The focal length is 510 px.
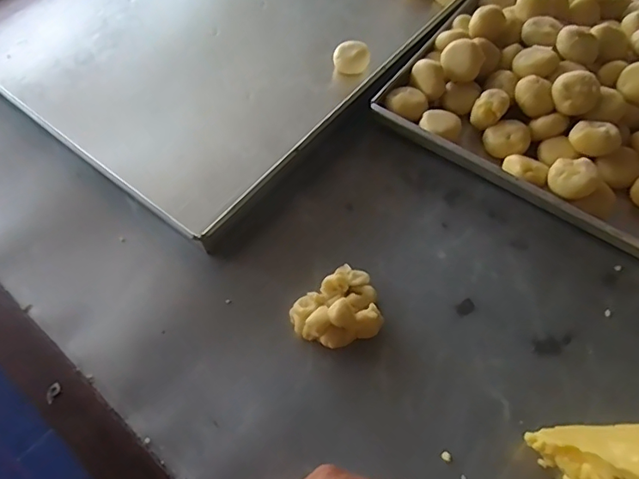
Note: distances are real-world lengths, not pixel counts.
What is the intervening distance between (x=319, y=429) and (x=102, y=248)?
24.9 cm

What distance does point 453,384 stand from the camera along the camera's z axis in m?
0.396

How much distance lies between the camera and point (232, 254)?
452mm

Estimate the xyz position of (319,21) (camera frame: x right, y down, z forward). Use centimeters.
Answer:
(-0.1, -26.1, 61.5)

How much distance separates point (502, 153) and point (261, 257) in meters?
0.252

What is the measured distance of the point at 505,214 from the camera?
46.9cm

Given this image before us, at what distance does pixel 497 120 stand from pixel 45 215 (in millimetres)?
441

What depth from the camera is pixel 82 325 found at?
0.419m

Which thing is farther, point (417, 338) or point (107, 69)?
point (107, 69)

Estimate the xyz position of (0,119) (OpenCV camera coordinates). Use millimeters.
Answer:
(-337, -127, 542)

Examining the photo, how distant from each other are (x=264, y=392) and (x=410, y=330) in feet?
0.413

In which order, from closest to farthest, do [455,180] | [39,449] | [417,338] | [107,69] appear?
[417,338] → [455,180] → [107,69] → [39,449]

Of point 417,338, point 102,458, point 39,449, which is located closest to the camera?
point 102,458

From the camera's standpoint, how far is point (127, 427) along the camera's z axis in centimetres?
37.2

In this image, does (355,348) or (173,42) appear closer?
(355,348)

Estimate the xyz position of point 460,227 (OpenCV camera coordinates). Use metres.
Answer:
(0.129, -0.011, 0.469)

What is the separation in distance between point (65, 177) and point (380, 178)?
1.001 ft

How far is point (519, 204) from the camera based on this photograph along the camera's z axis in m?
0.470

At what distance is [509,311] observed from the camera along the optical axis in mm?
426

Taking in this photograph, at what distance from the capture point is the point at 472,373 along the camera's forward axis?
0.400 meters

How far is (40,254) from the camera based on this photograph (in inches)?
18.15

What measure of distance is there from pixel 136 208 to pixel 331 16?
1.097 ft
